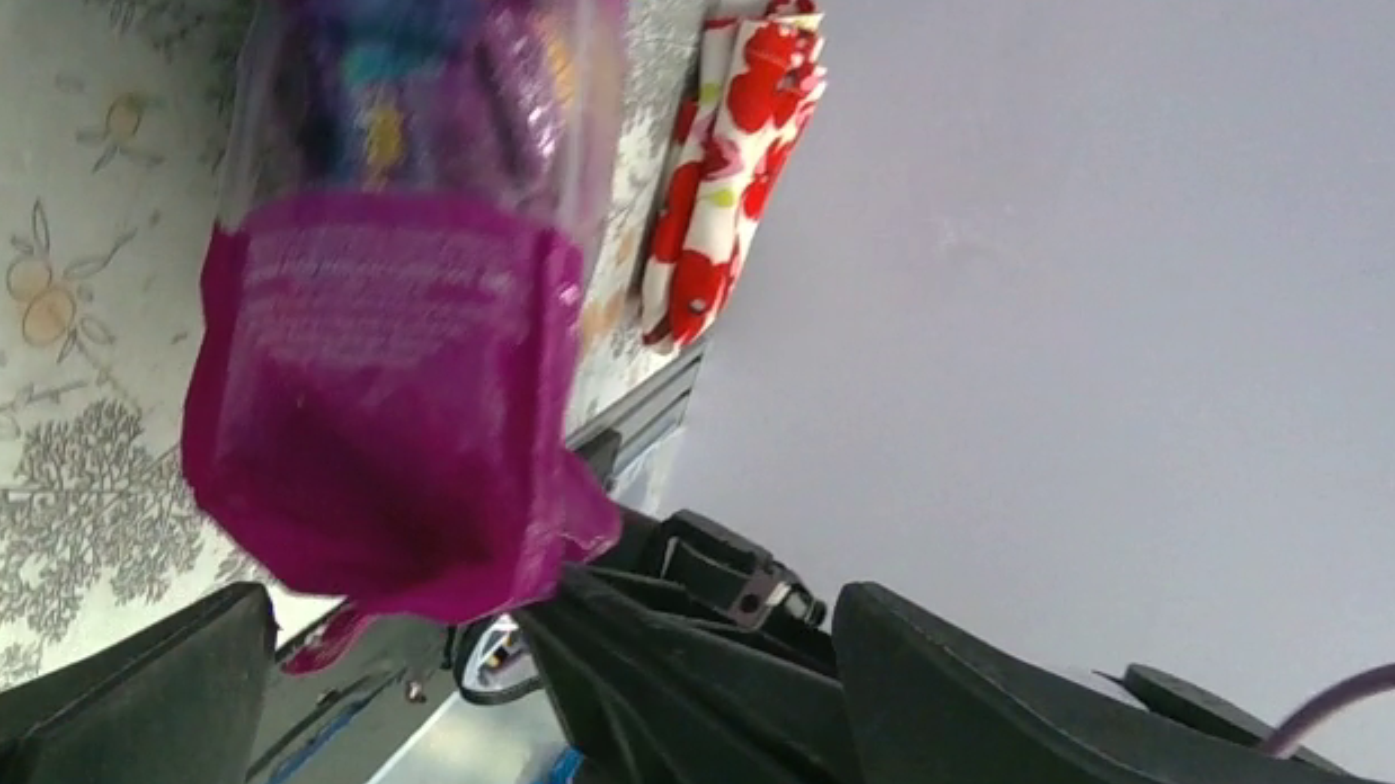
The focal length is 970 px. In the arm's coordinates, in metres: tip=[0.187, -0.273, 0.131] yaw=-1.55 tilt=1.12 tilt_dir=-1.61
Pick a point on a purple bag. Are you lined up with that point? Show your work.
Purple bag: pixel (388, 476)
Going straight down, the gripper lands at: (516, 568)
Offset right in the image ≈ -0.001 m
Offset up in the image ≈ 0.014 m
Image right, in the arm's axes = (cos(yaw), sin(yaw)) = (cos(-1.55), sin(-1.55)) = (0.021, -1.000)
Image up, in the arm's axes = (-sin(yaw), cos(yaw)) = (1.000, 0.021)
Move = offset right × image right + offset up × image up = -0.001 × (0.021, -1.000) + 0.014 × (1.000, 0.021) = (0.014, 0.001) m
Goal = tip + move = (0.187, -0.273) + (0.014, 0.001) = (0.201, -0.272) m
Distance to move = √(0.014² + 0.001²) = 0.014 m
Lined up (within 0.02 m)? 0.014 < 0.02, so yes
